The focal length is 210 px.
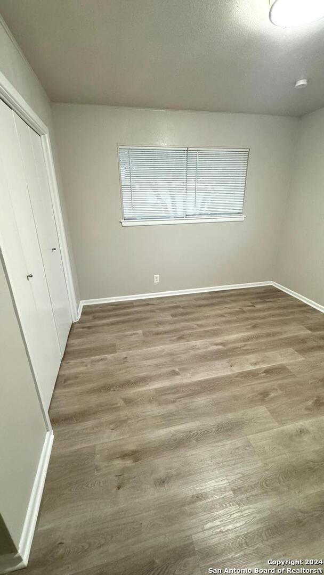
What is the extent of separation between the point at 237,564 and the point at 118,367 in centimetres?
135

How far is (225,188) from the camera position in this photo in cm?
300

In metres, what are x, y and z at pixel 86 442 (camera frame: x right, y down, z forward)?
(-0.48, 0.98, 1.35)

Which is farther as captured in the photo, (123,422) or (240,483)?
(123,422)

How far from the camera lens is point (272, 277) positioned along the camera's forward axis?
3.68m

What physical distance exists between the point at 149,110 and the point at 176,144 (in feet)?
1.51

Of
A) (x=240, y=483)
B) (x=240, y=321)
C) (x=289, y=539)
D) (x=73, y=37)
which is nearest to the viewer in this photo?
(x=289, y=539)

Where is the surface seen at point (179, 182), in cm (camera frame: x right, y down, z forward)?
(23, -140, 284)

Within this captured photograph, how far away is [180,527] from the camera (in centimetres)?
100

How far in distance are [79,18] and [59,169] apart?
4.54ft

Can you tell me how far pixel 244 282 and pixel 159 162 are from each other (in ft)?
7.37

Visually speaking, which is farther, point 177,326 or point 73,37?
point 177,326

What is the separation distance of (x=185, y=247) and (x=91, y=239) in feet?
4.33

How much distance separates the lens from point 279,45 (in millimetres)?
1471

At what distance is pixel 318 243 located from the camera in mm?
2857

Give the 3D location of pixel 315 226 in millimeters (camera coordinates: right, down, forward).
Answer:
(2059, -824, 2867)

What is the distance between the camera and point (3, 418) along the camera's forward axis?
0.83 m

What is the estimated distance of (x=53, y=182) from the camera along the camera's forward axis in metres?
2.12

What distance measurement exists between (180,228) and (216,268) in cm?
86

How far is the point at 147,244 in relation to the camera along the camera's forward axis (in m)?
3.00

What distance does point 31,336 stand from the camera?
1.29m

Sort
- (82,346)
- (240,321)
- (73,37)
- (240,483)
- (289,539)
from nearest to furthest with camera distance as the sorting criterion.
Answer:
(289,539)
(240,483)
(73,37)
(82,346)
(240,321)

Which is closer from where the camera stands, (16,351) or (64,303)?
(16,351)
